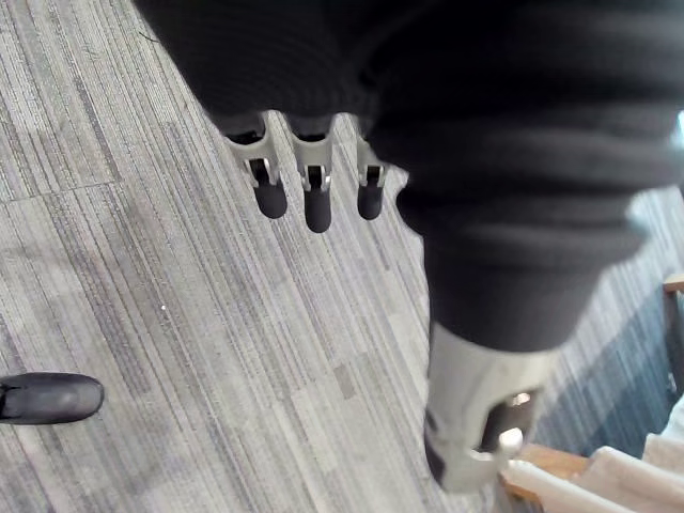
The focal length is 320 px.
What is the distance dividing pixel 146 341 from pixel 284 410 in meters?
0.275

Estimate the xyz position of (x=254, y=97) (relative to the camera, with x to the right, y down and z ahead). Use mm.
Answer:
(-23, -40, 77)

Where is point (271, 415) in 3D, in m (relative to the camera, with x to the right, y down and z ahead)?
(-0.149, 0.282, 0.615)

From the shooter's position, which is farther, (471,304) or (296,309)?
(296,309)

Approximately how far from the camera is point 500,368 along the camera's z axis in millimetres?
64

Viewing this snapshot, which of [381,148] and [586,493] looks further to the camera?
[586,493]

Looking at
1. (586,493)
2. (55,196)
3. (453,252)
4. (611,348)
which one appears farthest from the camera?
(611,348)

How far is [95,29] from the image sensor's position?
56.9cm

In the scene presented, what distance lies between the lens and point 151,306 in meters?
0.545

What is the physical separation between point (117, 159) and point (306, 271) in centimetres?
38.6

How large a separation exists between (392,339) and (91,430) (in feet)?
1.901

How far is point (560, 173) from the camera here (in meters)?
0.046

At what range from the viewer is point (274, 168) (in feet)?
0.469

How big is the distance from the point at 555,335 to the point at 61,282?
2.105ft

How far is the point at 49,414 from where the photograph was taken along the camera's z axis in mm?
438

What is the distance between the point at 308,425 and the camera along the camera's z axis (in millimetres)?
648

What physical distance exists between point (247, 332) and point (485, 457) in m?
0.590

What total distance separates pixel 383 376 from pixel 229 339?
361mm

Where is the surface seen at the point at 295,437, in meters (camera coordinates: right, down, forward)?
(-0.108, 0.333, 0.632)

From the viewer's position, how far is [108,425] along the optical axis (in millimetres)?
492

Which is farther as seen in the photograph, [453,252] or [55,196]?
[55,196]

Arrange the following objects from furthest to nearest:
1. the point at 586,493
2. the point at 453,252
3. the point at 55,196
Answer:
the point at 586,493 → the point at 55,196 → the point at 453,252

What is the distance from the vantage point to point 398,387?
0.775 metres
